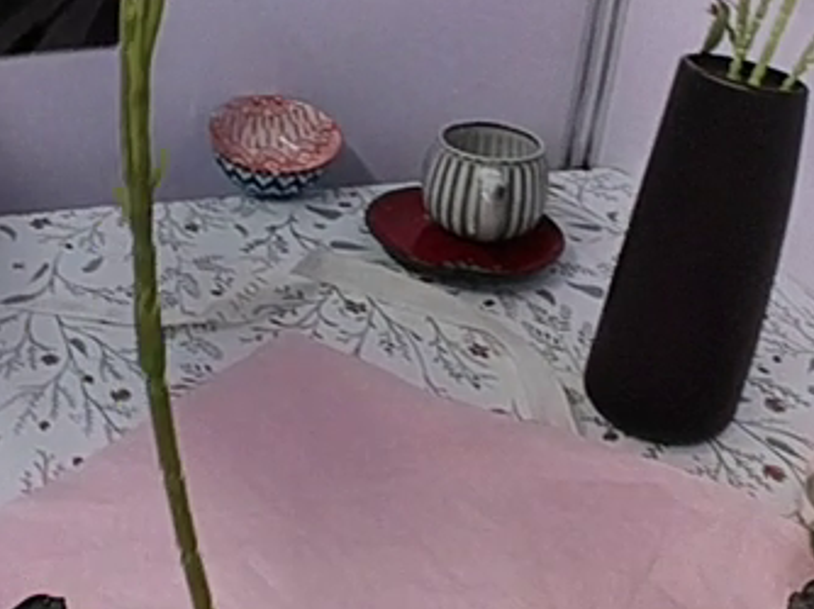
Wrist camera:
For a 2 in opening, is the small bowl narrow enough? No
Not the length, the width: how wide is the mug, in inches? 3.8 in
I'd like the distance from the camera to the small bowl. Give it in inches. 28.1 in
Estimate how far the mug at (488, 171) lies from the black vase at (683, 322) in the physical scene. Give it in inches. 8.7 in
